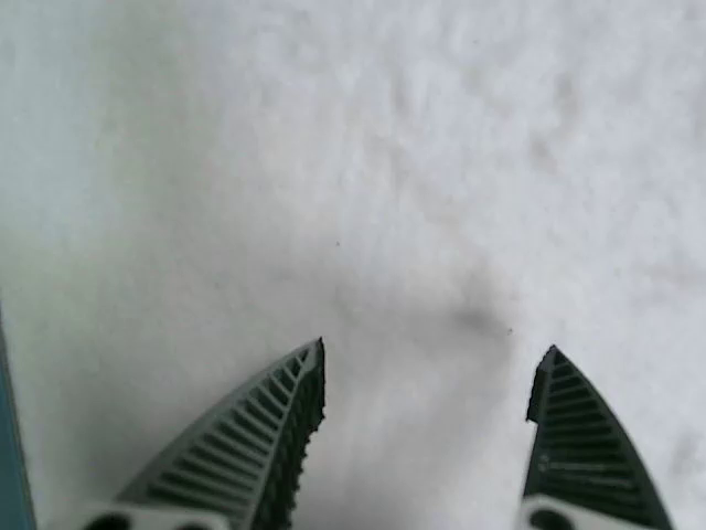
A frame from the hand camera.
- How far into the scene is point (316,464), counting from the camera?
- 14.7 centimeters
- Distance, point (203,394) to point (171,496)?
- 7.6 centimeters
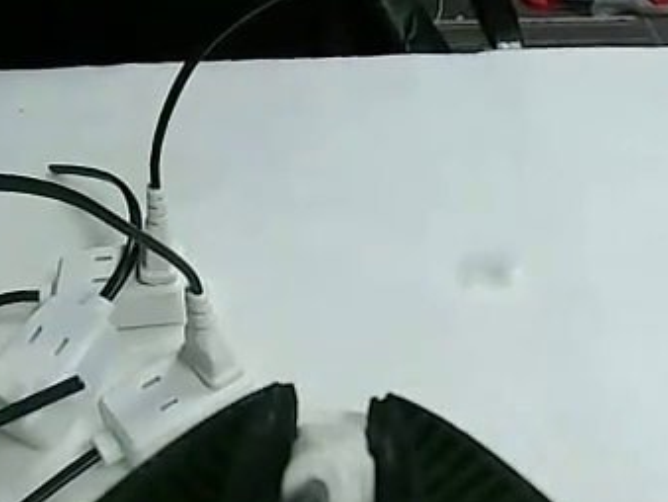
- How far into the scene is point (394,376), counting from the camera?
- 33.0 centimeters
- Distance, point (2,97) to point (167,141)?
- 9.4 centimeters
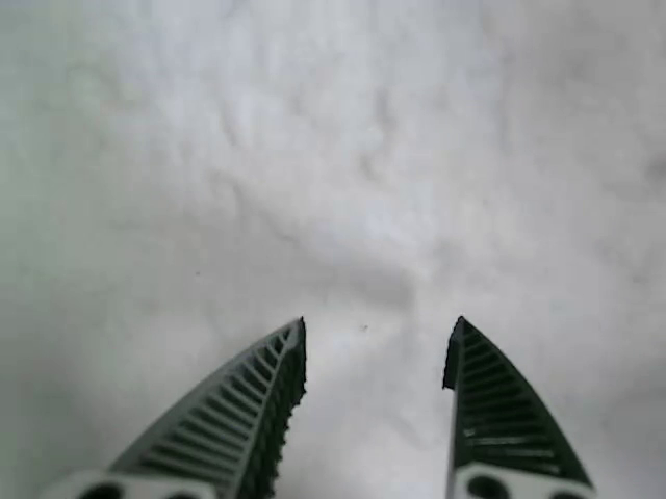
- How far into the scene is point (583,184), counting from the camera?
- 12.8 centimeters
- Distance, point (482,79) to point (461,322)?
- 6.4 centimeters
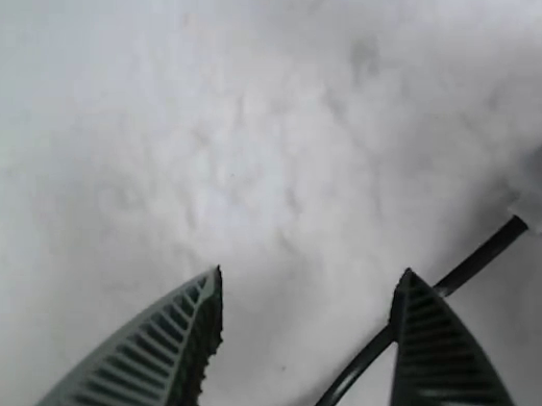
- How far into the scene is point (471,184), counting from the camera?
- 16.7 centimeters
- Distance, point (77,170) to point (310,231)?
- 11.2 centimeters
